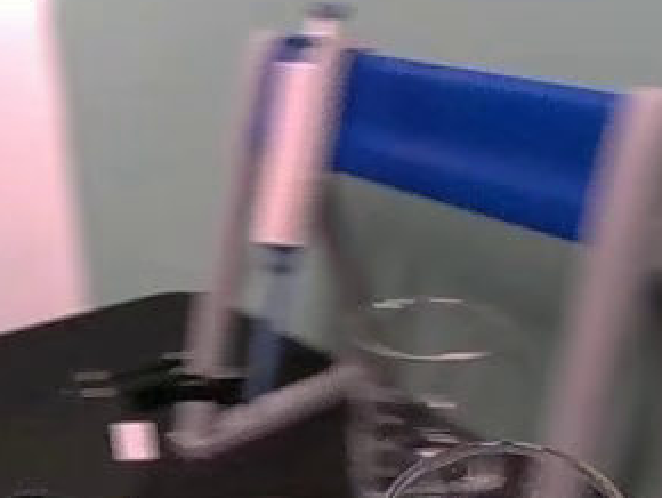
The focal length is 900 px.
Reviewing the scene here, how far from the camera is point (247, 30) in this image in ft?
2.42

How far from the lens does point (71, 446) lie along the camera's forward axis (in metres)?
0.38

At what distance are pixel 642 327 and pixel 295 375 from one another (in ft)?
1.04

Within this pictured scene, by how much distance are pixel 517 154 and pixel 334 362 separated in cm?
35.6

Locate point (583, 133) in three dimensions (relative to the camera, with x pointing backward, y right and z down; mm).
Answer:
(-391, 112, -51)

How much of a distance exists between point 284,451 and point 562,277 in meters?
0.22

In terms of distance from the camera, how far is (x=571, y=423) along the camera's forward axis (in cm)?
38.3

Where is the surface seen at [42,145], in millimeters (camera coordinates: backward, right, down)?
(-1036, -308, -111)

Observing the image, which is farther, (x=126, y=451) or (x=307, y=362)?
(x=307, y=362)

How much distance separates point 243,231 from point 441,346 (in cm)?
14.1

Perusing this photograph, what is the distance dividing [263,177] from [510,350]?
20.0 cm

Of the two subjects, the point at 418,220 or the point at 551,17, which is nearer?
the point at 551,17

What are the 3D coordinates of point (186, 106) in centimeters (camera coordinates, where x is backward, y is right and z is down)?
(-83.8, -12.6, -12.7)

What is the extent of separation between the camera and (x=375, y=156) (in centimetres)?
49.2

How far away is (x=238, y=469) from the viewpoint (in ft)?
1.93

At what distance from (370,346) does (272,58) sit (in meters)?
0.17

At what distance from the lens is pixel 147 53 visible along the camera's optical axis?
0.87 metres

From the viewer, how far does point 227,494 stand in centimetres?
56.1

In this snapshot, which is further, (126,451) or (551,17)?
(551,17)

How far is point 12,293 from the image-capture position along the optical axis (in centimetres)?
106.7

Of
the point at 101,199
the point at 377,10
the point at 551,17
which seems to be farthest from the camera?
the point at 101,199

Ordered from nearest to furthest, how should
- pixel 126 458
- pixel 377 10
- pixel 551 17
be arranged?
pixel 126 458, pixel 551 17, pixel 377 10

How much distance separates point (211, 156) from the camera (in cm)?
82.6
